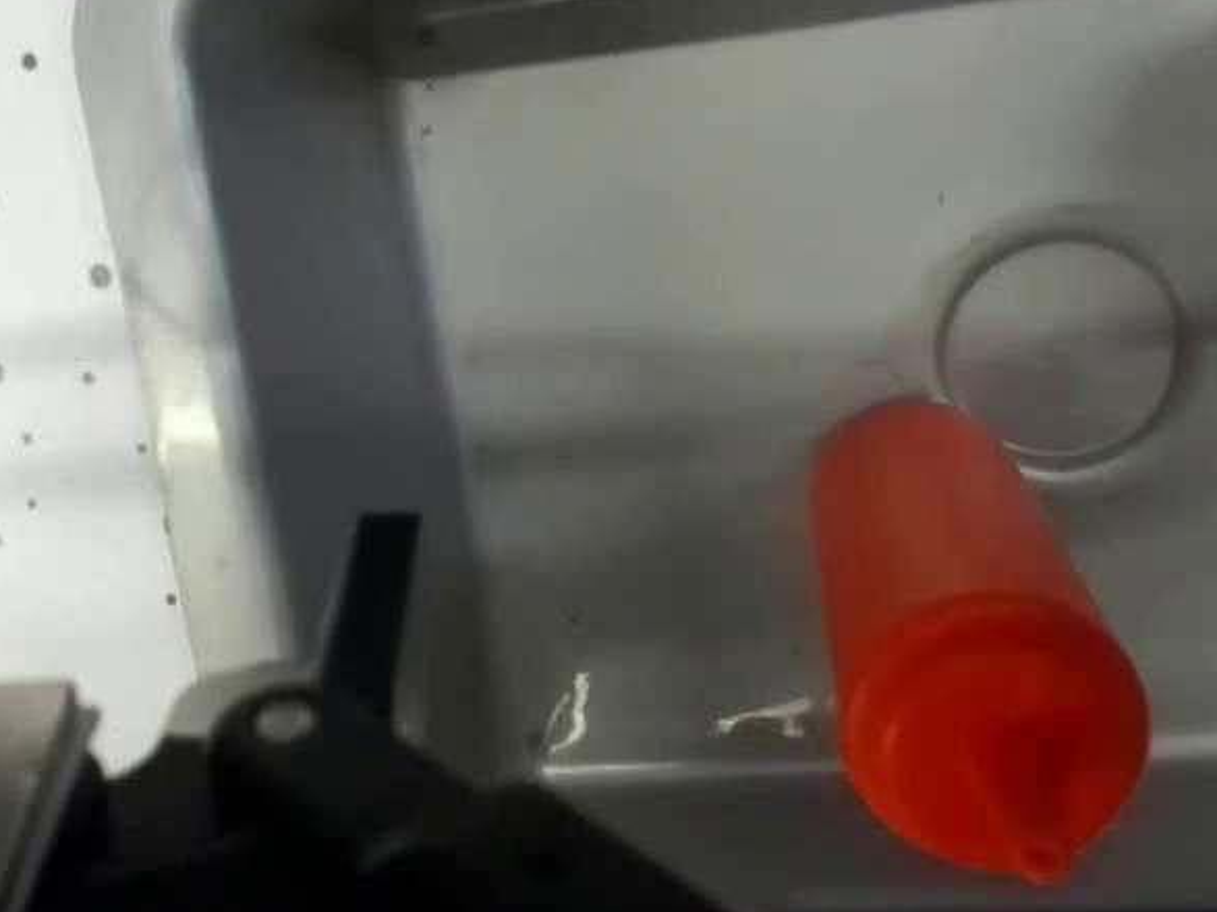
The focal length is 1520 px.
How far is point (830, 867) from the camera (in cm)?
25.7
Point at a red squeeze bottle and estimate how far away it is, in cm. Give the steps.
Position in the image: (989, 687)
Opposite edges: (843, 713), (1078, 577)
Apparent size = sqrt((1078 - 843)^2 + (713 - 577)^2) = 272 px
Real size: about 3.2 cm
Depth = focal length * real size / apparent size = 1520 * 3.2 / 272 = 17.9 cm
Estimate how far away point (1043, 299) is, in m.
0.253
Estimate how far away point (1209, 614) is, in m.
0.260
